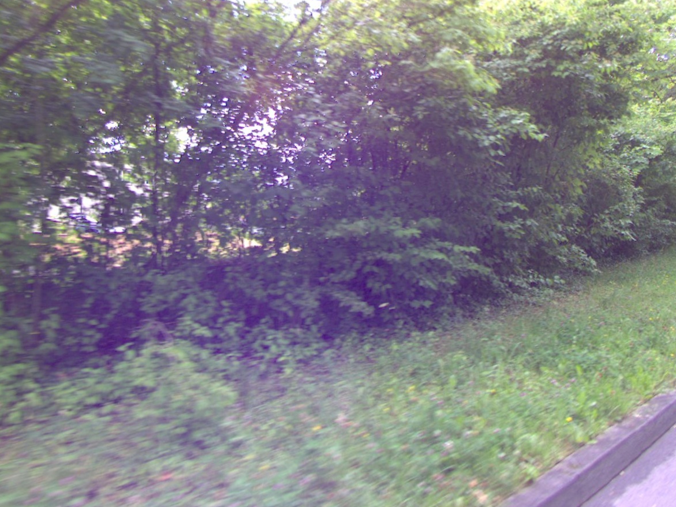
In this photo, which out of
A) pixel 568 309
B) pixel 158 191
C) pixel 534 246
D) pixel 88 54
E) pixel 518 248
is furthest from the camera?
pixel 534 246

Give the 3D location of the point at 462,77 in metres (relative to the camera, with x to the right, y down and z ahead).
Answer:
(1.04, -1.44, 4.97)

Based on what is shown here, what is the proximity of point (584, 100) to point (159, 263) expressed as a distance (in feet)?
18.4

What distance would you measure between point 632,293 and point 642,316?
197 centimetres

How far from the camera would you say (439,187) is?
6.80 metres

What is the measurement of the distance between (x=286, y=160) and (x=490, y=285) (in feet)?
14.2

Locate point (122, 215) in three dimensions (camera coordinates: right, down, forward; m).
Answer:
(-2.01, -0.34, 5.12)

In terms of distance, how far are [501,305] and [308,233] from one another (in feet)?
12.4

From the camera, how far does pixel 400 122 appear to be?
19.7 feet

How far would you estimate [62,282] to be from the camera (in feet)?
15.8

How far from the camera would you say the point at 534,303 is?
8.41 m

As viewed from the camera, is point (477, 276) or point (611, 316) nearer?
point (611, 316)

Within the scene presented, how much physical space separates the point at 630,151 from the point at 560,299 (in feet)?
15.0

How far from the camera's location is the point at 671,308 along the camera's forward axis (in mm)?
7547

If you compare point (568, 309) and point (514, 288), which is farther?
point (514, 288)

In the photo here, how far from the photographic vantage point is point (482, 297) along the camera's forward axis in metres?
8.36

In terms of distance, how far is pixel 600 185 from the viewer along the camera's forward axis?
39.8 ft

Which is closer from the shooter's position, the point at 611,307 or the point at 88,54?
the point at 88,54

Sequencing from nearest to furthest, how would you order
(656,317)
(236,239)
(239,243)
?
(239,243) → (236,239) → (656,317)

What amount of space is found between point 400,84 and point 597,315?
360cm

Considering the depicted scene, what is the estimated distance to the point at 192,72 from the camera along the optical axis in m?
4.79

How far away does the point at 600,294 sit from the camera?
9090 millimetres

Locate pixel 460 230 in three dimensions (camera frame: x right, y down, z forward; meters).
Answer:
(1.42, -0.28, 7.07)
